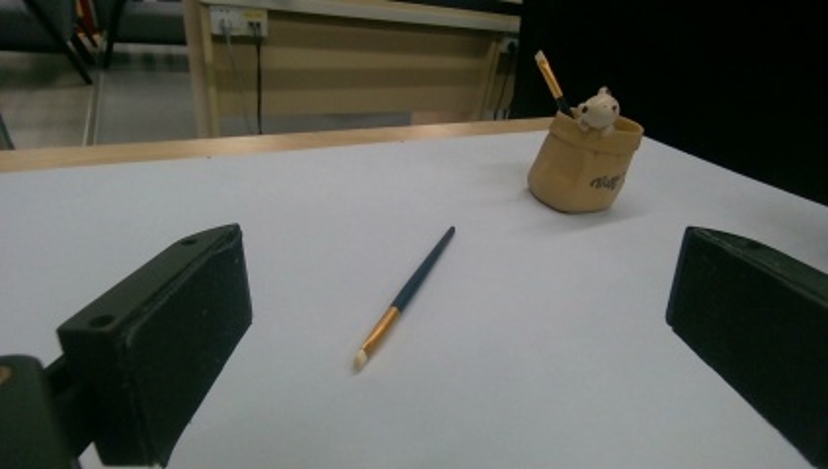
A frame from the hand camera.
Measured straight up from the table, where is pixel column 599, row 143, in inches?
about 2.6 in

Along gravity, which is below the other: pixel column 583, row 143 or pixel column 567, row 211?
pixel column 567, row 211

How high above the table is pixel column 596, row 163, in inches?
about 2.0 in

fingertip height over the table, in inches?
about 4.1 in

